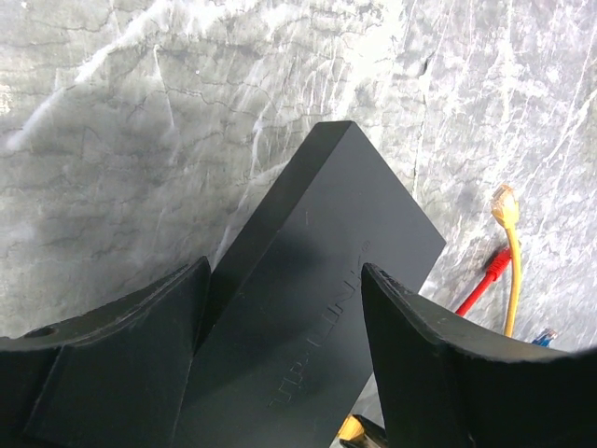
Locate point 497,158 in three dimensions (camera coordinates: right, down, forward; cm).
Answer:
(14.8, -5.0, 26.7)

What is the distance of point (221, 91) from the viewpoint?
0.470ft

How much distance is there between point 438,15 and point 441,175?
0.303ft

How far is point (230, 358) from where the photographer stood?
5.43 inches

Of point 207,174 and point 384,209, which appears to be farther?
point 384,209

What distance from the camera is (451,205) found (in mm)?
246

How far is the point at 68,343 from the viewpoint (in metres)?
0.064

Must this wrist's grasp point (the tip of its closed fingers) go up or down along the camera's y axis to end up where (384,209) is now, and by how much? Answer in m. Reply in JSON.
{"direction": "up", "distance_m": 0.025}

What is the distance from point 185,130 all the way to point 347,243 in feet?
0.265

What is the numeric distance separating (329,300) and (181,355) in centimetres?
6.7

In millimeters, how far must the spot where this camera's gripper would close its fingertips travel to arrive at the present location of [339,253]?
26

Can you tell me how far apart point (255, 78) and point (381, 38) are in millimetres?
77

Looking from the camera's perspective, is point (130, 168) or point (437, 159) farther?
point (437, 159)

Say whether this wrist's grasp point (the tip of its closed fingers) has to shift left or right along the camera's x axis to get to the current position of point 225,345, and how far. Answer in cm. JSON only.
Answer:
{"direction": "left", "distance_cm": 2.1}

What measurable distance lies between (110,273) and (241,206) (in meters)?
0.057

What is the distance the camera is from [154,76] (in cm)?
12.9

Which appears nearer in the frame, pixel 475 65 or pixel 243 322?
pixel 243 322

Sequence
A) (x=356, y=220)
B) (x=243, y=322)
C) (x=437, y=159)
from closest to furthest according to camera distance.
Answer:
(x=243, y=322), (x=356, y=220), (x=437, y=159)

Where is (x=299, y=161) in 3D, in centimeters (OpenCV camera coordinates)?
(0.1, -2.8, 15.9)

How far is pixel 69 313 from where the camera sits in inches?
5.05

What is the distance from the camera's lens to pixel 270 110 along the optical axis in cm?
15.7

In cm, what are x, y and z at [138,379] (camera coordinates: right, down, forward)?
(-3.9, 3.8, 8.9)

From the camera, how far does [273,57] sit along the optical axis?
0.153 metres

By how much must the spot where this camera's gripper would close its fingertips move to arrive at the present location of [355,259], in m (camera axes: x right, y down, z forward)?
(0.032, -0.003, 0.015)

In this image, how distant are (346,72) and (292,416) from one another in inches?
6.36

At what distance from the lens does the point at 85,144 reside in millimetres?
121

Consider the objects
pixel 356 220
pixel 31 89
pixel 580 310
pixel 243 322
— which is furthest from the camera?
pixel 580 310
